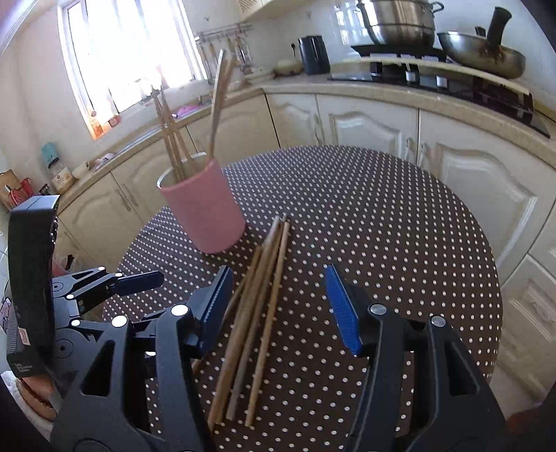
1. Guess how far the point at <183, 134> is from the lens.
Close to 90 centimeters.
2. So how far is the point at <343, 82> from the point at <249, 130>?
Roughly 59 centimeters in a straight line.
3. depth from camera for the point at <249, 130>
It's 107 centimeters away.
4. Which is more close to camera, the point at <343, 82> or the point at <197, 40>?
The point at <343, 82> is the nearer one.
